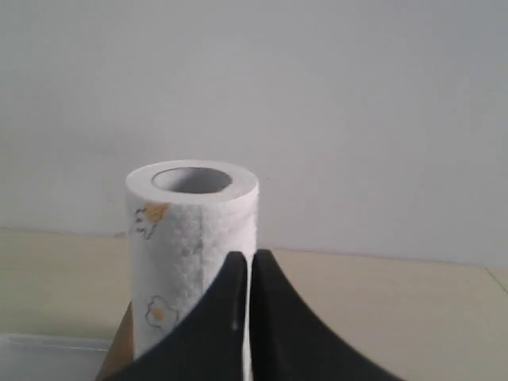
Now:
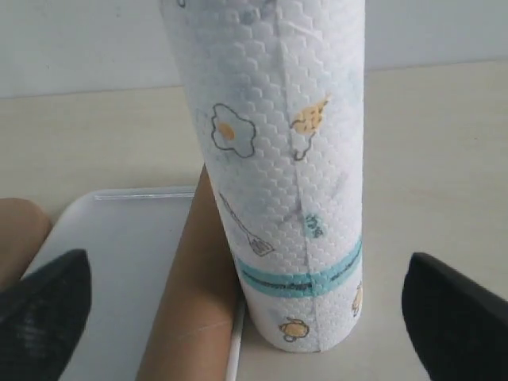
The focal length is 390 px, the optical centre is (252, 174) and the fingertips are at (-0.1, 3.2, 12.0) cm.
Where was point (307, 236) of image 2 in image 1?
out of view
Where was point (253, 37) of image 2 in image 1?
[187, 263]
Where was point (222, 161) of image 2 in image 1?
[150, 335]
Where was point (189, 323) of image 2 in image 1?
out of view
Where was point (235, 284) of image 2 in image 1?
out of view
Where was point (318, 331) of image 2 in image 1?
out of view
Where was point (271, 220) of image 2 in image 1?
out of view
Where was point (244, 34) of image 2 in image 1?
[181, 261]
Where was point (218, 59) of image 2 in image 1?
[162, 271]
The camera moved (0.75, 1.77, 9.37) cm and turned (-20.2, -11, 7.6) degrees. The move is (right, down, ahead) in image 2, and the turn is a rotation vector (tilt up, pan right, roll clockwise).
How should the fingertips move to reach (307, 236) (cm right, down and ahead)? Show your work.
In image 1: out of view, so can't triangulate
Depth by eye: about 19.5 cm
Right of the camera = (x - centre x) * depth / focal length = (307 - 252) * 19.5 / 390 = 2.8 cm
Down from the camera = (y - centre y) * depth / focal length = (236 - 174) * 19.5 / 390 = 3.1 cm
Offset = (right, down, depth) - fingertips = (2.8, 3.1, 19.5) - (-0.1, 3.2, 12.0) = (2.9, -0.1, 7.5) cm
Would closing now pinch that exact spot? no
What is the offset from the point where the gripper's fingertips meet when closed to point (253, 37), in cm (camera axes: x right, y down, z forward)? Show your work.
In image 1: (187, 263)
Lens distortion: small
With the camera's turn undone = (187, 263) rotated by (20.2, 11, -7.6) degrees = (266, 126)
Parallax in y = 126 - 37 = 89 px
Pixels from centre = 126 - 174 = -48 px
Depth = (focal length * move down - pixels from centre * move ahead) / parallax = (390 * 1.77 - (-48) * 9.37) / 89 = (690.3 - (-449.76)) / 89 = 1140.06 / 89 = 12.8 cm
Right of the camera = (x - centre x) * depth / focal length = (253 - 252) * 12.8 / 390 = 0.0 cm
Down from the camera = (y - centre y) * depth / focal length = (37 - 174) * 12.8 / 390 = -4.5 cm
Offset = (right, down, depth) - fingertips = (0.0, -4.5, 12.8) - (-0.1, 3.2, 12.0) = (0.1, -7.7, 0.8) cm
Would closing now pinch that exact spot? no
